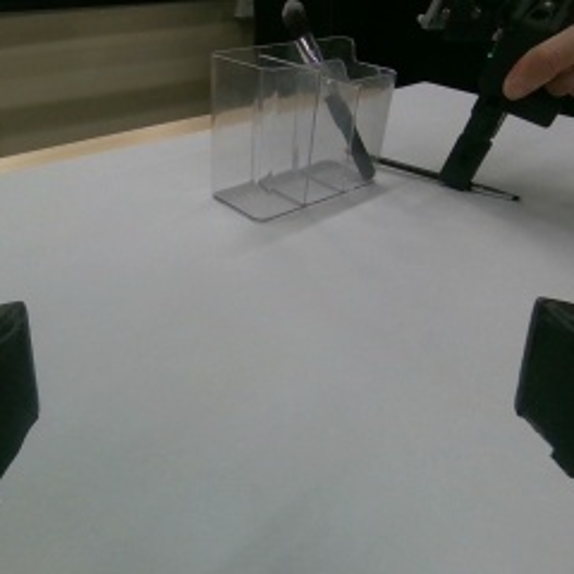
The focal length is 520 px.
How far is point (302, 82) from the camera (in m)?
0.314
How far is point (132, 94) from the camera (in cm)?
160.3
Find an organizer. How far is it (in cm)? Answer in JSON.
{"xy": [297, 111], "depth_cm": 32.3}
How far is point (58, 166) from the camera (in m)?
0.433
